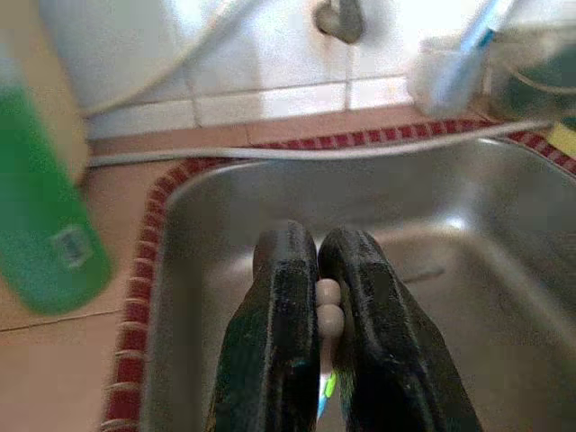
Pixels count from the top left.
How long would a straight line from the surface at [8, 364] to the surface at [308, 184] be (centimeters)? Tell me briefly.

Measured in 3D, the distance from the surface at [8, 364] to the surface at [308, 184] is 29.9 cm.

How far is the surface at [346, 96] from where the picture was taken (centimeters)? Tell me briefly.

Seen from the camera, the surface at [346, 96] lies at a depth of 45.6 cm.

Depth to the surface at [551, 55], please. Use centimeters. Tell me briefly.

From the lens, the surface at [551, 55] is about 36.6 cm away.

